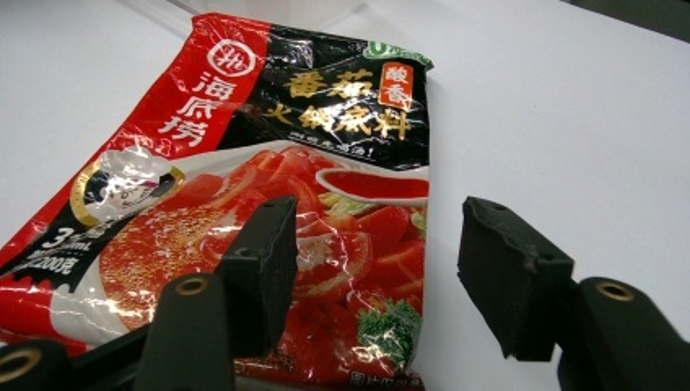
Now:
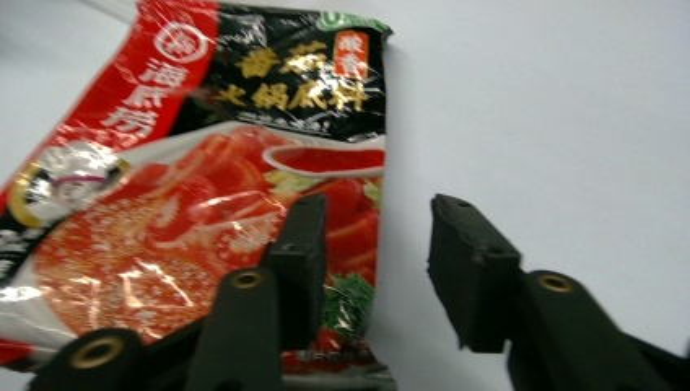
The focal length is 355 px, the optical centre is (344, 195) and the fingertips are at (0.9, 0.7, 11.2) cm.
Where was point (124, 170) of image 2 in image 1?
[177, 178]
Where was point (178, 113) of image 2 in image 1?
[227, 126]
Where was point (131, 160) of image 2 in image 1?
[183, 169]
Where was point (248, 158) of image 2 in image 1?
[302, 178]
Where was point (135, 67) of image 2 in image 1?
[189, 79]
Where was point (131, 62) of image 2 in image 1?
[184, 74]
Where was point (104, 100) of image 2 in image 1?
[160, 108]
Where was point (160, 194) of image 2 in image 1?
[217, 206]
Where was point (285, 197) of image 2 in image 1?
[339, 220]
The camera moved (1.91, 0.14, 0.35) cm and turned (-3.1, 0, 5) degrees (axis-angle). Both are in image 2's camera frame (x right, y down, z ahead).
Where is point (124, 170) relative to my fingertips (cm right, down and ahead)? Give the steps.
Same point in image 1: (177, 178)
Lens distortion: small
With the camera's turn undone = (177, 178) rotated by (3.1, 0, -5) degrees = (175, 173)
Disparity in x = 175 - 124 = 51 px
Pixels from centre = 175 - 344 = -169 px
Depth = (focal length * move right - pixels from centre * move ahead) / disparity = (355 * 1.91 - (-169) * 0.35) / 51 = (678.05 - (-59.15)) / 51 = 737.2 / 51 = 14.5 cm
Right of the camera = (x - centre x) * depth / focal length = (124 - 344) * 14.5 / 355 = -9.0 cm
Down from the camera = (y - centre y) * depth / focal length = (170 - 195) * 14.5 / 355 = -1.0 cm
Offset = (right, down, depth) - fingertips = (-9.0, -1.0, 14.5) - (0.9, 0.7, 11.2) = (-9.9, -1.7, 3.3) cm
If I closed now, would that point be between the fingertips? no
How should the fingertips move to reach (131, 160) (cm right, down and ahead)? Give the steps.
Same point in image 1: (183, 169)
Lens distortion: small
With the camera's turn undone = (183, 169) rotated by (3.1, 0, -5) degrees = (180, 164)
Disparity in x = 180 - 131 = 49 px
Pixels from centre = 180 - 344 = -164 px
Depth = (focal length * move right - pixels from centre * move ahead) / disparity = (355 * 1.91 - (-164) * 0.35) / 49 = (678.05 - (-57.4)) / 49 = 735.45 / 49 = 15.0 cm
Right of the camera = (x - centre x) * depth / focal length = (131 - 344) * 15.0 / 355 = -9.0 cm
Down from the camera = (y - centre y) * depth / focal length = (160 - 195) * 15.0 / 355 = -1.5 cm
Offset = (right, down, depth) - fingertips = (-9.0, -1.5, 15.0) - (0.9, 0.7, 11.2) = (-9.9, -2.2, 3.8) cm
If I closed now, would that point be between the fingertips? no
